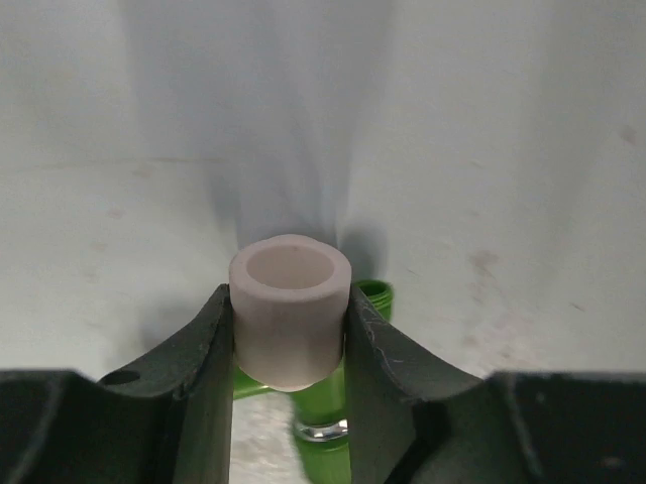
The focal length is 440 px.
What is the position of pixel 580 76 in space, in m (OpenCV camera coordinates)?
(0.090, -0.058, 0.155)

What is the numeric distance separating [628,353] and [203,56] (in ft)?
0.763

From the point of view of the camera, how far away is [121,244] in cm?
15.5

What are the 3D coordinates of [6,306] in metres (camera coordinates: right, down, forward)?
(-0.121, 0.025, 0.159)

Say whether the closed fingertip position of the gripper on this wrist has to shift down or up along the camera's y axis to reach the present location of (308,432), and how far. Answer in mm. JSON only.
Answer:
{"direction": "down", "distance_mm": 58}

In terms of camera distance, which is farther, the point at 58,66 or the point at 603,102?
the point at 603,102

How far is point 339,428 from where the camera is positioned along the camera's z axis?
0.558 feet

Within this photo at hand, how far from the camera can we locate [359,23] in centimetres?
13.7

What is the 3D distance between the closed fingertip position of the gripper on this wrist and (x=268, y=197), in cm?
3.6

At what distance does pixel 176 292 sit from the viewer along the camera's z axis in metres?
0.167

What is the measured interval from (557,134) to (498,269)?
5.7cm

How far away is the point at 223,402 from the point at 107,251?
87 millimetres

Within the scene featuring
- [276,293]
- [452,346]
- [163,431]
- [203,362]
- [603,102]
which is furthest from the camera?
[452,346]

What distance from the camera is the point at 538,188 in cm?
17.1

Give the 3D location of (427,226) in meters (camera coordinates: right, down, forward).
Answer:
(0.040, -0.006, 0.171)

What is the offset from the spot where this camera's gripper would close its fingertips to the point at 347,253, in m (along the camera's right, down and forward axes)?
(0.020, -0.014, 0.022)

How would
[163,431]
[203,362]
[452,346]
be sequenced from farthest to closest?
[452,346]
[203,362]
[163,431]

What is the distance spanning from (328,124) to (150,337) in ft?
0.362

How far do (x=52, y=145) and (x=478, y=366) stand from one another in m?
0.198

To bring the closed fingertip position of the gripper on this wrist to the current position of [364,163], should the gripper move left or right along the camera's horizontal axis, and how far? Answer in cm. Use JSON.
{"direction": "right", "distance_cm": 2.5}

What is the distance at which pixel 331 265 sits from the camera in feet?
0.405

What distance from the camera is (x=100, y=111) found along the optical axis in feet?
0.445

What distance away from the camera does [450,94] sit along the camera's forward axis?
0.494ft

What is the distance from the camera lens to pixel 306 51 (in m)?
0.138

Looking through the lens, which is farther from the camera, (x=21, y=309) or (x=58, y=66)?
(x=21, y=309)

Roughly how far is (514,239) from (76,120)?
0.168m

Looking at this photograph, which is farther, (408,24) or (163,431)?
(408,24)
